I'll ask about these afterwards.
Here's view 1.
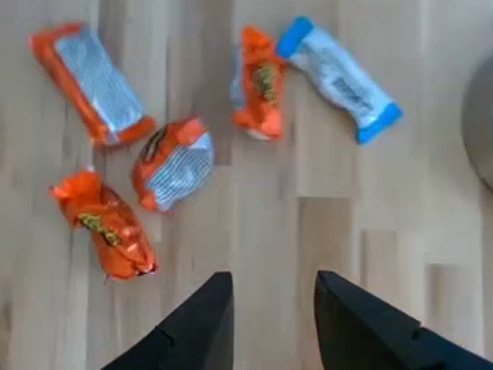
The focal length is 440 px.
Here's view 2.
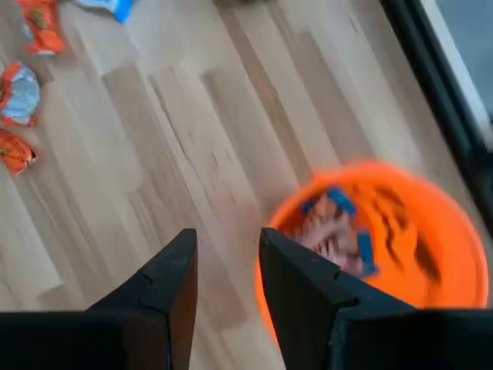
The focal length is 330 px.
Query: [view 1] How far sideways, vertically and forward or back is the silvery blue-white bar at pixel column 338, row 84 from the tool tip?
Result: Right 5.4 cm, up 3.5 cm, forward 20.2 cm
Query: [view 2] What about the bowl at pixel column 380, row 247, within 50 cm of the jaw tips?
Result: Yes
